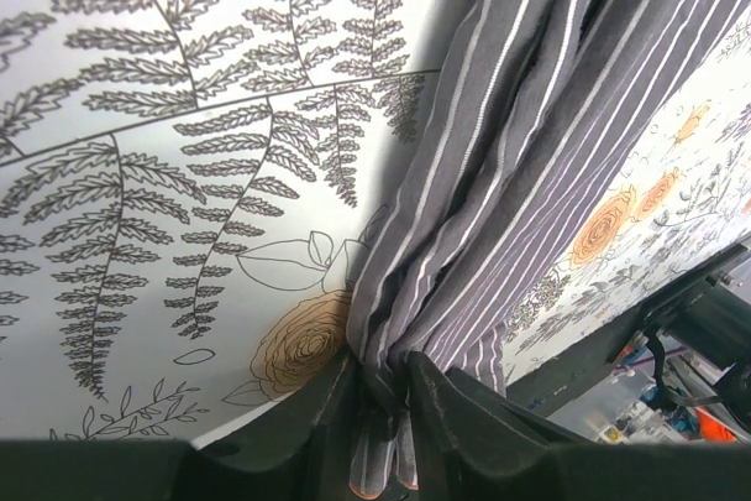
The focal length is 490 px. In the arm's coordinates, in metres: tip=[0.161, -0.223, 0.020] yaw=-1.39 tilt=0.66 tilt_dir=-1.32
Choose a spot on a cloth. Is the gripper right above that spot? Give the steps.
Cloth: pixel (518, 184)
Spot straight below the gripper: (381, 360)
Error right in the image ≈ 0.035 m
Error up in the image ≈ 0.055 m
Image right, in the arm's axes = (cos(yaw), sin(yaw)) = (cos(-1.39), sin(-1.39)) = (0.180, -0.984)
Image up, in the arm's axes = (-sin(yaw), cos(yaw)) = (0.984, 0.180)
Move = error right · image right + error up · image up = 0.035 · (0.180, -0.984) + 0.055 · (0.984, 0.180) = (0.060, -0.025) m
Goal = tip + move = (0.161, -0.223) + (0.060, -0.025) = (0.221, -0.248) m
Distance to move = √(0.060² + (-0.025)²) = 0.065 m
Lined up (within 0.02 m)? 0.065 ≥ 0.02, so no
